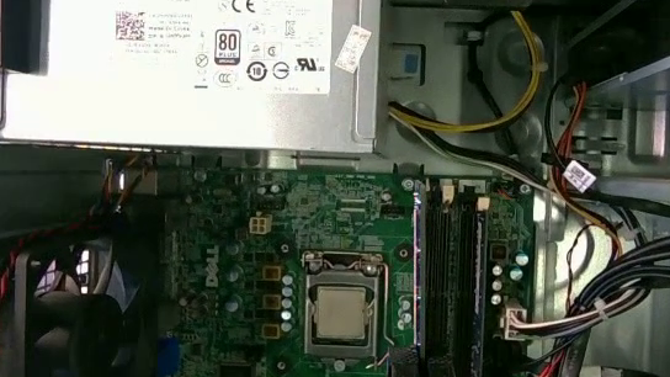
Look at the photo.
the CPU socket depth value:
12 in
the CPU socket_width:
2 in
